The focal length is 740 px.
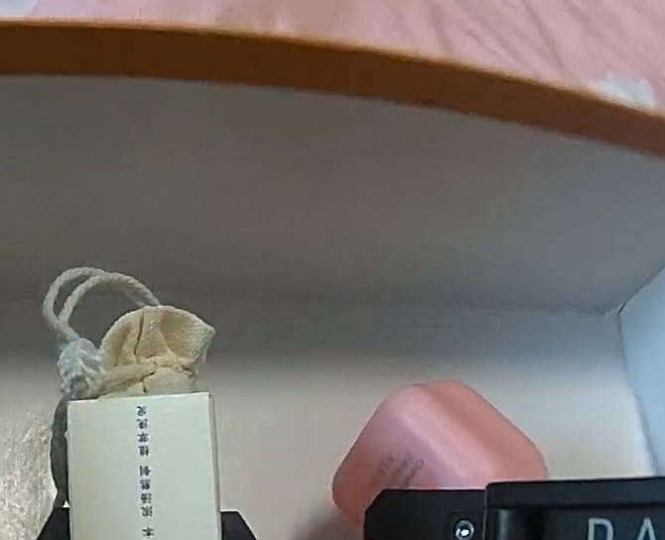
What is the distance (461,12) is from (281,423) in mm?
374

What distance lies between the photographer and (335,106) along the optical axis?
0.192 m

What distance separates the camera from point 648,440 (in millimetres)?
297

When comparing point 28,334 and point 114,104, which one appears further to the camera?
point 28,334

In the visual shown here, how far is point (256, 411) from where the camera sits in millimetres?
240

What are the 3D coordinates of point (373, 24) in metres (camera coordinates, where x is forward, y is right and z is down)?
(0.413, 0.028, -0.141)

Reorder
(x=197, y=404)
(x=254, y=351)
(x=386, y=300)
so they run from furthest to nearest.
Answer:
1. (x=386, y=300)
2. (x=254, y=351)
3. (x=197, y=404)

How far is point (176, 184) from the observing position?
20.3 centimetres

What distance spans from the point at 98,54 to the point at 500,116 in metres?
0.111

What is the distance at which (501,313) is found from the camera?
11.88 inches

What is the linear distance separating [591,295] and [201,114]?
197 millimetres

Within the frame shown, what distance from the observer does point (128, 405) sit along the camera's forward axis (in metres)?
0.125

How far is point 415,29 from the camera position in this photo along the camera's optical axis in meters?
0.434

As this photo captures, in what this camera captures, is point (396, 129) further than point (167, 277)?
No

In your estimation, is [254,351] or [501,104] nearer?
[501,104]

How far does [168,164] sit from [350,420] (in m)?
0.110

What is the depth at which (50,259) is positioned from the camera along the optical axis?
0.217 meters

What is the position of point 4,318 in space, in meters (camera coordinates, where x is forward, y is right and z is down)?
(0.224, -0.106, 0.015)

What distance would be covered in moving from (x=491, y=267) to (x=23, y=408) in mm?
172

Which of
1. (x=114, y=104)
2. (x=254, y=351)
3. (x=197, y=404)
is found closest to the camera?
(x=197, y=404)

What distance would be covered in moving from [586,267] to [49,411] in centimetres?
20.7

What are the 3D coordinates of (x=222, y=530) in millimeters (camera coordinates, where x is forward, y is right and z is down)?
(124, -18, 46)

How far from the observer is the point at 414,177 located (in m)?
0.222
